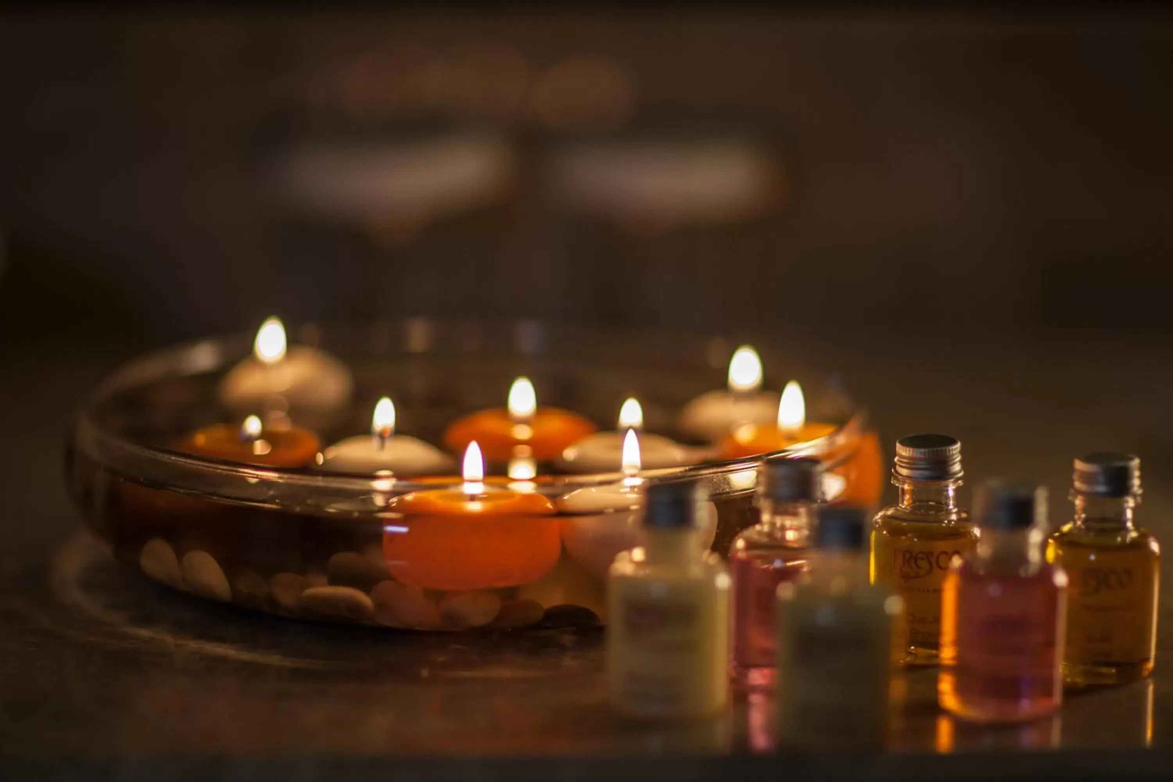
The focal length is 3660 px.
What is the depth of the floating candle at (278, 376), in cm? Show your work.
Opposite edges: (254, 337), (347, 402)
Actual span ≈ 3.8 cm
Apparent span = √((347 - 254)² + (402 - 337)²) = 113 px
Distance from the camera = focal length · actual span / apparent span = 3660 · 3.8 / 113 = 123.1 cm
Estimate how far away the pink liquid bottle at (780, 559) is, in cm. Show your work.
Opposite edges: (795, 456), (735, 684)
Actual span ≈ 6.2 cm
Apparent span = √((795 - 735)² + (684 - 456)²) = 236 px
Distance from the camera = focal length · actual span / apparent span = 3660 · 6.2 / 236 = 96.2 cm
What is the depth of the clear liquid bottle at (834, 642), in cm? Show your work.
Opposite edges: (835, 504), (834, 750)
Actual span ≈ 6.3 cm
Apparent span = √((835 - 834)² + (750 - 504)²) = 246 px
Distance from the camera = focal length · actual span / apparent span = 3660 · 6.3 / 246 = 93.7 cm
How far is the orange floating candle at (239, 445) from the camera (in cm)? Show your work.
Opposite edges: (176, 444), (315, 463)
Actual span ≈ 4.2 cm
Apparent span = √((315 - 176)² + (463 - 444)²) = 140 px
Distance from the camera = focal length · actual span / apparent span = 3660 · 4.2 / 140 = 109.8 cm
